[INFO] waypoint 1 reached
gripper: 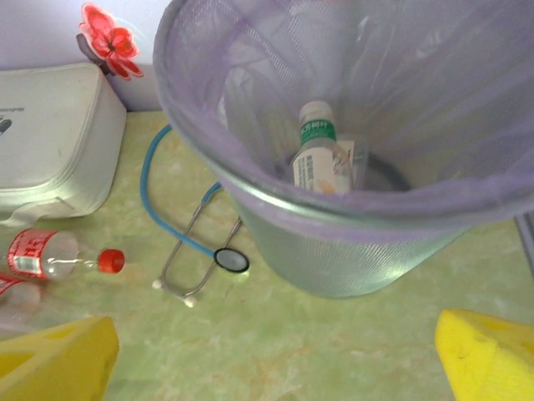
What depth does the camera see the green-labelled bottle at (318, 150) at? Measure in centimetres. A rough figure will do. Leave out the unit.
34

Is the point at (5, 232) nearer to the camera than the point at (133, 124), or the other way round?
point at (5, 232)

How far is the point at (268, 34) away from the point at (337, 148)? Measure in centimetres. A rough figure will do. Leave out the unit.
13

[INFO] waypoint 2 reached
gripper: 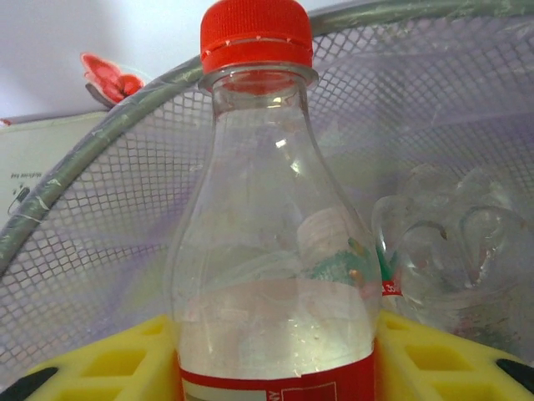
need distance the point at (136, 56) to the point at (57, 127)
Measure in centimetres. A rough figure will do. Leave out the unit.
19

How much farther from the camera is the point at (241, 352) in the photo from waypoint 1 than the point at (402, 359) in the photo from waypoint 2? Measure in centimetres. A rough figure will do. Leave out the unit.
30

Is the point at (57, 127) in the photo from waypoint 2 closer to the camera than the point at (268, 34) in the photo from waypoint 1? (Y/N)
N

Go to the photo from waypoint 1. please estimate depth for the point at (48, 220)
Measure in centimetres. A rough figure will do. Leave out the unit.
47

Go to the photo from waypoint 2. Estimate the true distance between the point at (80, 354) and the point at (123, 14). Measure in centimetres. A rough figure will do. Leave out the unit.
30

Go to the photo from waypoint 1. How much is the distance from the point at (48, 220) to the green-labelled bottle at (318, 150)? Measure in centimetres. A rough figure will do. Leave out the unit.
40

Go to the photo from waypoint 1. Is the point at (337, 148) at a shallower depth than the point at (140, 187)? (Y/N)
Y

